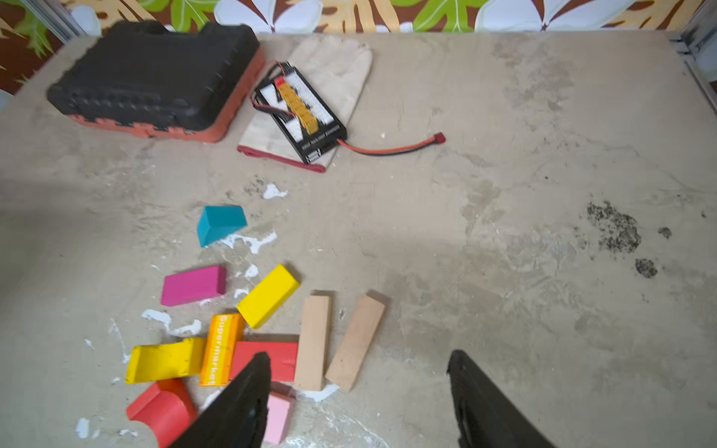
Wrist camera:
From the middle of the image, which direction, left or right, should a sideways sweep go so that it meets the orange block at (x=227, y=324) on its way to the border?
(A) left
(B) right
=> A
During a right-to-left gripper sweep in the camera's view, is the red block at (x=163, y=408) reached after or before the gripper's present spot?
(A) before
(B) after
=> B
